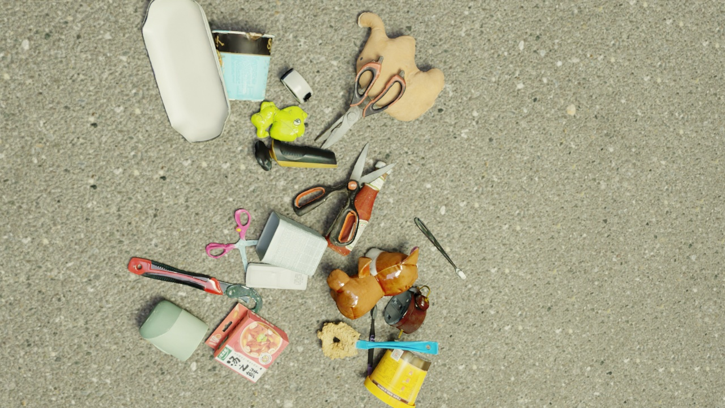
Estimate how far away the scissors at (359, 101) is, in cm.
100.6
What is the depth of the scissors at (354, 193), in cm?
103.5
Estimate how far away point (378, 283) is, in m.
1.006
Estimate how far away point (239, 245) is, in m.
1.036
